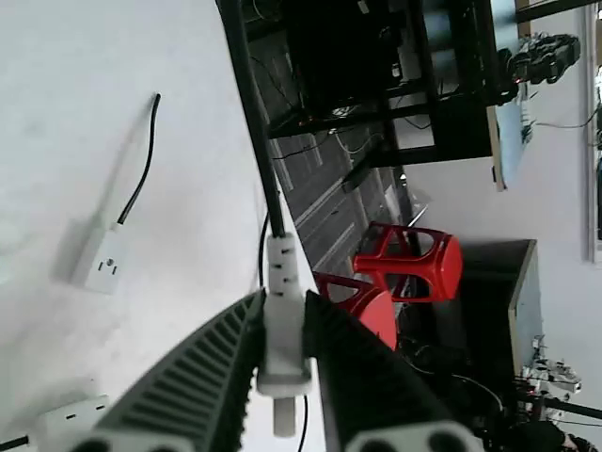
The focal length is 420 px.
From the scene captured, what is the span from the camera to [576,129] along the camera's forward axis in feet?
6.62

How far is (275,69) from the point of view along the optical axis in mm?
1752

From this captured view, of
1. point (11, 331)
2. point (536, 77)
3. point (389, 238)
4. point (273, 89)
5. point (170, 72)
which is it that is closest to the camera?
point (11, 331)

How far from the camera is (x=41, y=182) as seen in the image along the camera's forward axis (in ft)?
1.06

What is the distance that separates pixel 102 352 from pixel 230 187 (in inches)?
8.31

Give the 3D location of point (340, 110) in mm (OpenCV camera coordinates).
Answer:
(164, -482, 1735)

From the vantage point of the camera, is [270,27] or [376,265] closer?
[270,27]

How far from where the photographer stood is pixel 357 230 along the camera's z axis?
2.16 metres

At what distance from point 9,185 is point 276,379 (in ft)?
0.94

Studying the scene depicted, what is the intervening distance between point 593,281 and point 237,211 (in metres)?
2.52

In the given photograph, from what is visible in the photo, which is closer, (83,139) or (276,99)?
(83,139)

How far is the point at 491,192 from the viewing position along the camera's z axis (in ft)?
7.81

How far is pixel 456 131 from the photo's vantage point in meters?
1.52

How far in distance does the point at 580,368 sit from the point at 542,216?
108.9cm

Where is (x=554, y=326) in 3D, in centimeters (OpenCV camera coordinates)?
(154.4, 59.3, 259.5)

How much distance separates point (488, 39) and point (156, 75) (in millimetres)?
1167

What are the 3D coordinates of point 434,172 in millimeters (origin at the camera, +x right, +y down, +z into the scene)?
(781, -328, 2493)

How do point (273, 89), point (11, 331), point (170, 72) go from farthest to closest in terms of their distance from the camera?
point (273, 89) > point (170, 72) > point (11, 331)

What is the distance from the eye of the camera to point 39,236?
31.8 centimetres

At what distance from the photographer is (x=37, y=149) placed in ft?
1.05

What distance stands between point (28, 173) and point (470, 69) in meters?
1.33

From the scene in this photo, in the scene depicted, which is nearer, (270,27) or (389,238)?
(270,27)

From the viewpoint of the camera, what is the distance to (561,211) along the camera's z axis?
224.4cm
